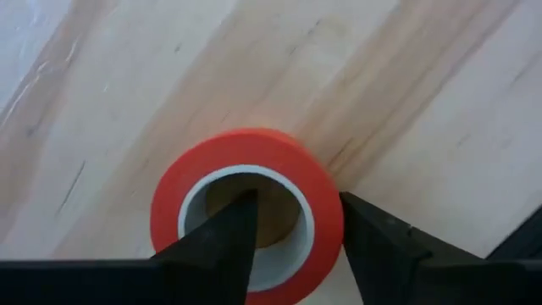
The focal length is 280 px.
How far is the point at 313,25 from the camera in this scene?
0.325 feet

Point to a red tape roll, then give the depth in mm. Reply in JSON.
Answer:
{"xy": [246, 147], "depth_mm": 84}

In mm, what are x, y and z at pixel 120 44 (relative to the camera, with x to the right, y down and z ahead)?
(-55, -40, 99)

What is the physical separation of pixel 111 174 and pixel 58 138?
0.077 feet

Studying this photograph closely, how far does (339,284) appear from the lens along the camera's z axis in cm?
12.0

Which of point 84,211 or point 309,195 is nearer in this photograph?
point 309,195

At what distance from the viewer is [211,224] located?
0.08 metres

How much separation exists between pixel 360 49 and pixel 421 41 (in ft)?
0.07

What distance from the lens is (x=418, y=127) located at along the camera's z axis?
0.11 metres

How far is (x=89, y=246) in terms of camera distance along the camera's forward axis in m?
0.11

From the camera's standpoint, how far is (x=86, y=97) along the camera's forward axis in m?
0.10

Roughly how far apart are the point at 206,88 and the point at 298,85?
1.36 inches

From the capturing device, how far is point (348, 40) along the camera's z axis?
0.330 feet

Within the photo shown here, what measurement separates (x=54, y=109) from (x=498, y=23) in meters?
0.17

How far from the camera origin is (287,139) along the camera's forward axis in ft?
0.31

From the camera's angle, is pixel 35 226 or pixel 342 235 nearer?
pixel 342 235

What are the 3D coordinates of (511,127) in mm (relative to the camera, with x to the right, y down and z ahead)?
(94, -11, 108)
